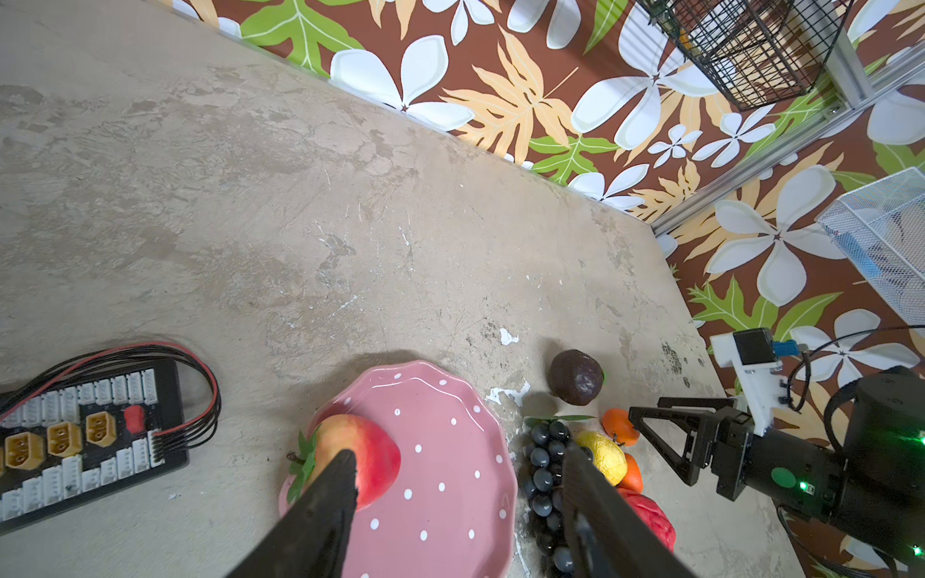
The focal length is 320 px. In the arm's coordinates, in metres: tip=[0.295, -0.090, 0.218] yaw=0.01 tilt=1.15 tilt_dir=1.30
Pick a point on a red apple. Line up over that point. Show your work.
Red apple: at (345, 432)
Spot straight below the gripper: (318, 501)
Offset right in the image ≈ -0.003 m
Offset up in the image ≈ 0.034 m
Image right, in the arm's axes = (cos(yaw), sin(yaw)) = (cos(0.01), sin(0.01)) = (1.000, 0.010)
Image up, in the arm's axes = (-sin(yaw), cos(yaw)) = (-0.010, 1.000)
Move = offset right × image right + offset up × image up = -0.003 × (1.000, 0.010) + 0.034 × (-0.010, 1.000) = (-0.003, 0.034) m
Goal = tip + move = (0.295, -0.090) + (-0.003, 0.034) = (0.292, -0.056) m
Distance to move = √((-0.003)² + 0.034²) = 0.034 m
Already lined up (within 0.02 m)? 0.034 ≥ 0.02, so no
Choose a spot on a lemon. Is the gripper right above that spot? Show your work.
Lemon: at (608, 454)
Spot straight below the gripper: (318, 501)
Offset right in the image ≈ 0.275 m
Offset up in the image ≈ 0.042 m
Image right, in the arm's axes = (cos(yaw), sin(yaw)) = (cos(0.01), sin(0.01)) = (1.000, 0.010)
Image up, in the arm's axes = (-sin(yaw), cos(yaw)) = (-0.010, 1.000)
Move = offset right × image right + offset up × image up = 0.275 × (1.000, 0.010) + 0.042 × (-0.010, 1.000) = (0.275, 0.045) m
Goal = tip + move = (0.295, -0.090) + (0.275, 0.045) = (0.570, -0.045) m
Distance to move = √(0.275² + 0.045²) = 0.279 m
Lined up (within 0.02 m)? 0.279 ≥ 0.02, so no
